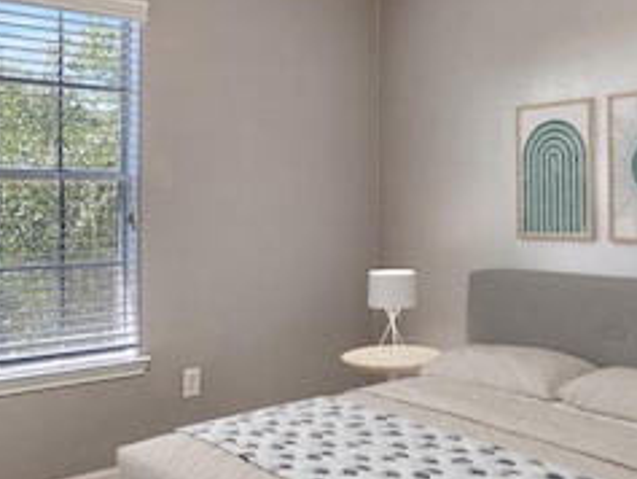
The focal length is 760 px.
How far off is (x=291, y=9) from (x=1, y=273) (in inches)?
80.8

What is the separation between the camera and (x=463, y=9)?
159 inches

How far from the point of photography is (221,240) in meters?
4.05

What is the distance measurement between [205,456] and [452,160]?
2.33 metres

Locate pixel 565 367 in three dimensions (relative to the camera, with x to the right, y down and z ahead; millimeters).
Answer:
(1046, 529, 3149)

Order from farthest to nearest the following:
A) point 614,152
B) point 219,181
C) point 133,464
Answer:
1. point 219,181
2. point 614,152
3. point 133,464

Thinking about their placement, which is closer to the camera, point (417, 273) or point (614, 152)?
point (614, 152)

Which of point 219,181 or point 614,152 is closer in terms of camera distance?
point 614,152

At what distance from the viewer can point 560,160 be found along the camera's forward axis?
3576 mm

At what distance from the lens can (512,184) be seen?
3.85m

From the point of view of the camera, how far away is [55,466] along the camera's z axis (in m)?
3.62

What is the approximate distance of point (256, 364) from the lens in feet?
13.8

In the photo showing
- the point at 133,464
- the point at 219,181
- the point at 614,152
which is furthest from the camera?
the point at 219,181

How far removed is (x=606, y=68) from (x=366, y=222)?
69.0 inches

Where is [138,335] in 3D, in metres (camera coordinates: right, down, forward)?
(-0.87, 0.46, 3.83)

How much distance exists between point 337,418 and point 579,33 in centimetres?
212

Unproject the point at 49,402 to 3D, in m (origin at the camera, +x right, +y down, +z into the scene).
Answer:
(-1.21, 0.73, 3.59)

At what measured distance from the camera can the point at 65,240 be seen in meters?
3.63

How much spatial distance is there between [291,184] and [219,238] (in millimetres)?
540

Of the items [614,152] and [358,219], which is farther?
[358,219]

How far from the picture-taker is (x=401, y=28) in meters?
4.46

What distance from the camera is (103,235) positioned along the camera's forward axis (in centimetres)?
374

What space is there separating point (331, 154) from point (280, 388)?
53.9 inches
